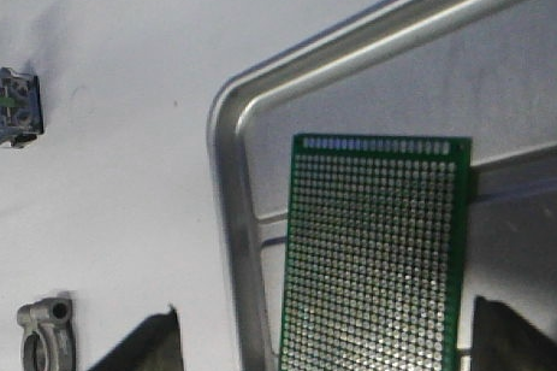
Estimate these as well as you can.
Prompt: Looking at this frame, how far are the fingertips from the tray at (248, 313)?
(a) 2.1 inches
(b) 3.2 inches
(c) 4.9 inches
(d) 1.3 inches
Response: (b)

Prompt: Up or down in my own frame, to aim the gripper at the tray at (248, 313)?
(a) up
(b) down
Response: (b)

